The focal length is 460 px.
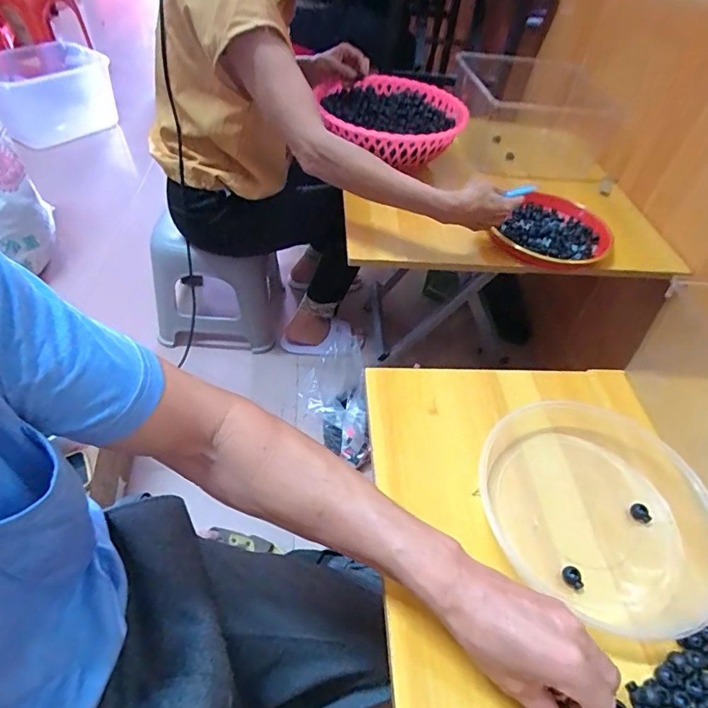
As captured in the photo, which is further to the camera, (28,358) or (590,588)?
(590,588)

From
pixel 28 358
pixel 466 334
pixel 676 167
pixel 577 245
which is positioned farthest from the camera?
pixel 466 334

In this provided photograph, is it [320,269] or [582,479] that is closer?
[582,479]

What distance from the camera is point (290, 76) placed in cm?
66.1

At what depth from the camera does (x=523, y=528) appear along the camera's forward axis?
45.8 centimetres

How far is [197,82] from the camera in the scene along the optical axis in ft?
2.474

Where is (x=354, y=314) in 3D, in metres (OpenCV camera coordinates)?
(0.003, -0.120, 1.380)

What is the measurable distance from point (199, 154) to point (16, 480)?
735mm

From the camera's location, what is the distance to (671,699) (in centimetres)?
36.4

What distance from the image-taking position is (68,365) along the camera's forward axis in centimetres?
27.6

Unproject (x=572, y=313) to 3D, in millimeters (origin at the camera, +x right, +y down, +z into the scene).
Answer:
(525, -98, 1105)

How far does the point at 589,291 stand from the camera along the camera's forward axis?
3.386 feet

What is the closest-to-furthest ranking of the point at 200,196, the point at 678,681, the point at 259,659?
1. the point at 678,681
2. the point at 259,659
3. the point at 200,196

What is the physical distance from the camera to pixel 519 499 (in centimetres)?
47.8

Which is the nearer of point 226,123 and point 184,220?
point 226,123

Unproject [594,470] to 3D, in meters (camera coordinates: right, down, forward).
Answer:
(0.266, 0.129, 0.509)

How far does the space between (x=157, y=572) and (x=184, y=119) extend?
73.2 cm

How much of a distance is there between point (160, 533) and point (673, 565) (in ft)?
1.738

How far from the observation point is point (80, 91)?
7.159 ft

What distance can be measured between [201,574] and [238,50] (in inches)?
27.87

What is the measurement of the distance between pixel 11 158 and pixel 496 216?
4.268ft

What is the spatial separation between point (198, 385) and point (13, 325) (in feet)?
0.441

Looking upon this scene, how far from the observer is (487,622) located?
0.326 meters
